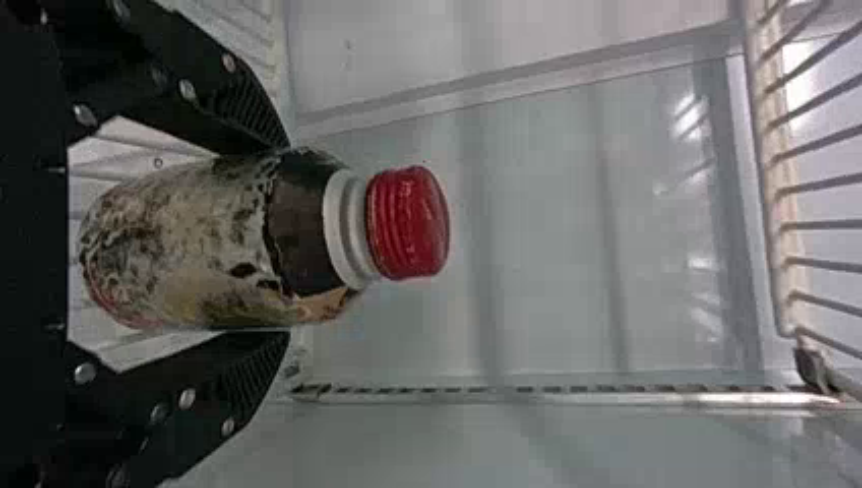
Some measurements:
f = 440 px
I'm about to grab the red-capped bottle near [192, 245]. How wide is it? The real-world width of the red-capped bottle near [192, 245] is close to 60 mm.
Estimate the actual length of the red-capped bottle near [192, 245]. Lengthwise, the red-capped bottle near [192, 245] comes in at around 136 mm.
